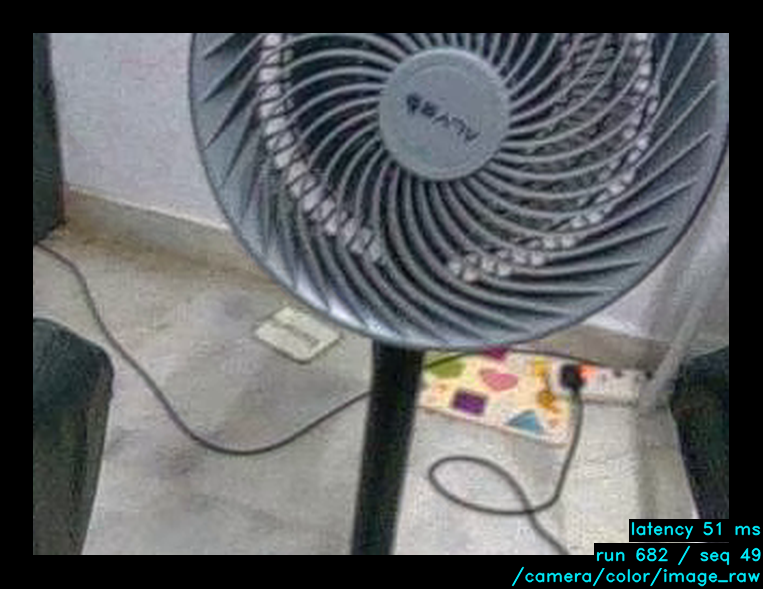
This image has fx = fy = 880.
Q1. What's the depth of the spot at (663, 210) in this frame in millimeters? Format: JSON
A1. {"result_mm": 420}

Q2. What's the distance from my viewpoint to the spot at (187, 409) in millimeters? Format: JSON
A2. {"result_mm": 1141}

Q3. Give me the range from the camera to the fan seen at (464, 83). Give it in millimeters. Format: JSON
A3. {"result_mm": 404}

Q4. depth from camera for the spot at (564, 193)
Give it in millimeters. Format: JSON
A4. {"result_mm": 423}

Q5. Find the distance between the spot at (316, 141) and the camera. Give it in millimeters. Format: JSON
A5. {"result_mm": 438}

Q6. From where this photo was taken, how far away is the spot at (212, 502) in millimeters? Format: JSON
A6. {"result_mm": 1023}

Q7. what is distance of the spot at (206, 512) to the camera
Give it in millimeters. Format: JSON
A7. {"result_mm": 1010}

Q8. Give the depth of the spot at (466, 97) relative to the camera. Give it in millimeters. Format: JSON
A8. {"result_mm": 406}

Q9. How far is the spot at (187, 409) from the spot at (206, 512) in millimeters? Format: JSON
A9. {"result_mm": 176}

